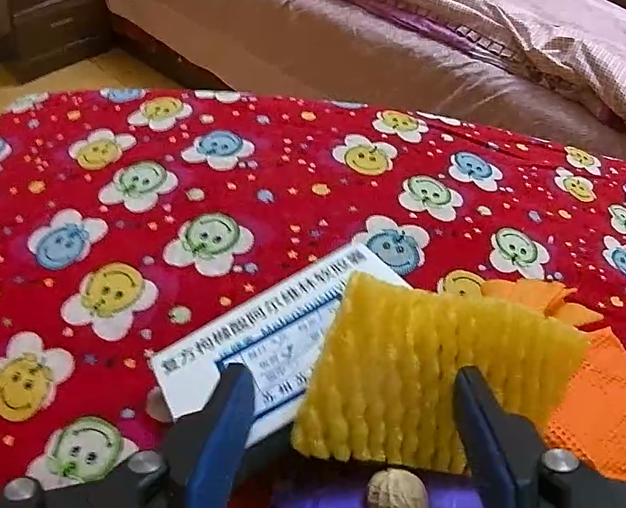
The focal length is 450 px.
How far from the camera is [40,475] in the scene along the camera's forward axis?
0.121 meters

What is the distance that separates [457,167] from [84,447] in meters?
0.255

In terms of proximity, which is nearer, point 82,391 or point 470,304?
point 470,304

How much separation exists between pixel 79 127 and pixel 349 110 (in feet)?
0.598

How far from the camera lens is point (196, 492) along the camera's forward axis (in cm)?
7.1

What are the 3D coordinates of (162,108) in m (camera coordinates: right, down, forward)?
(-0.102, -0.096, 0.280)

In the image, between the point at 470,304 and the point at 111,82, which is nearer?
the point at 470,304

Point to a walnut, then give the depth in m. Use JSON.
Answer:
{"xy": [398, 499], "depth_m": 0.104}

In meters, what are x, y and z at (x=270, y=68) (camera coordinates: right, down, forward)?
(-0.108, -0.445, 1.024)

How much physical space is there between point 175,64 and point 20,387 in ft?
4.493

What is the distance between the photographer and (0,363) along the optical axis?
147mm

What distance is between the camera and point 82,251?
0.629 ft

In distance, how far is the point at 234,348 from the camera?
0.136 metres

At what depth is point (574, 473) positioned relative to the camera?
65 mm

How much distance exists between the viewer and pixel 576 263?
0.750ft

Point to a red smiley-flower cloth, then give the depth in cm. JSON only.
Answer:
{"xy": [69, 227], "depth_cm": 20.1}

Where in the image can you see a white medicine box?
(253, 361)

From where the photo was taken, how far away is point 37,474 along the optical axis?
0.398ft

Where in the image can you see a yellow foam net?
[414,367]

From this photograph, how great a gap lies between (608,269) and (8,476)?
0.313m

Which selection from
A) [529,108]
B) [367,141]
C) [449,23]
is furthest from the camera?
[449,23]
